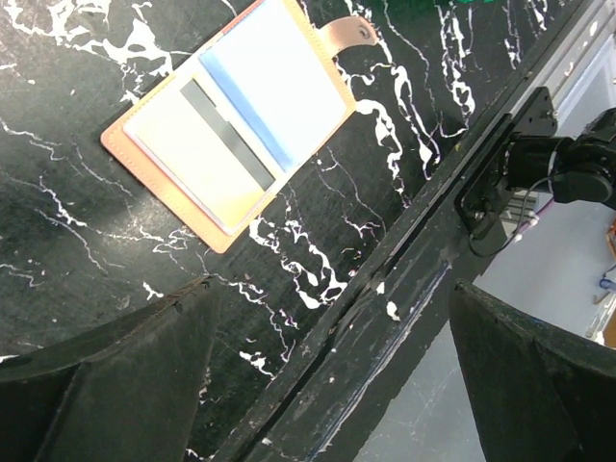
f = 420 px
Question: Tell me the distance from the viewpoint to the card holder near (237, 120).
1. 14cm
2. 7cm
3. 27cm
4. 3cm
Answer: 3

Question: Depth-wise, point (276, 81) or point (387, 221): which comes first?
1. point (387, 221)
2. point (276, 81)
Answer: 2

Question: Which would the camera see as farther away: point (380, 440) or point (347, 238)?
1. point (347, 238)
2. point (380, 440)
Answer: 2

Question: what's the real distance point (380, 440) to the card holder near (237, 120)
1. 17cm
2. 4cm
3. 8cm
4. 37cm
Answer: 4

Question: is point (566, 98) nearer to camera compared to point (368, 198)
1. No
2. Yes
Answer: 1

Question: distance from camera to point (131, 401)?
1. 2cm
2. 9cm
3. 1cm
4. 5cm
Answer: 2

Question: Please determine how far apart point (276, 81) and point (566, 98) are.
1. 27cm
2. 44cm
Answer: 2

